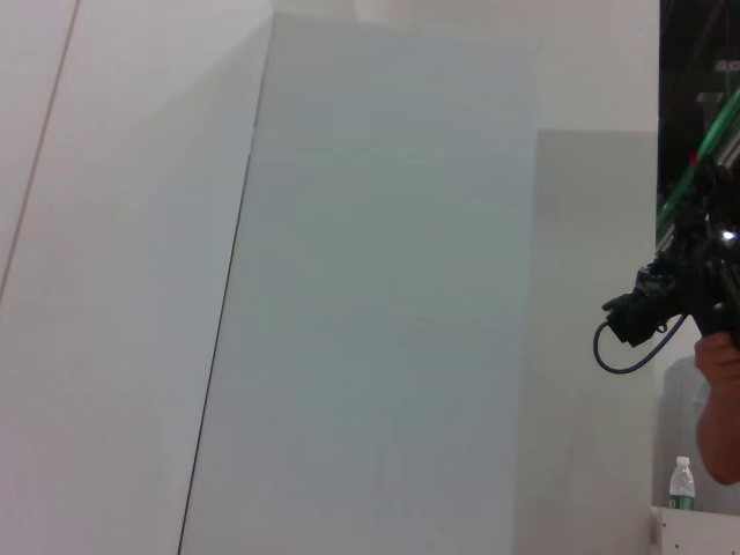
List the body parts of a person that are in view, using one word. Arm
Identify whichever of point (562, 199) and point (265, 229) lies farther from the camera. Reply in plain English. It would be point (562, 199).
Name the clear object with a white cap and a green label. It is a plastic bottle.
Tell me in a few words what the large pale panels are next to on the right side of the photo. A black device with a cable
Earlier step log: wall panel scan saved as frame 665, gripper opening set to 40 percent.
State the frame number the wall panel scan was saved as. The wall panel scan was saved as frame 665.
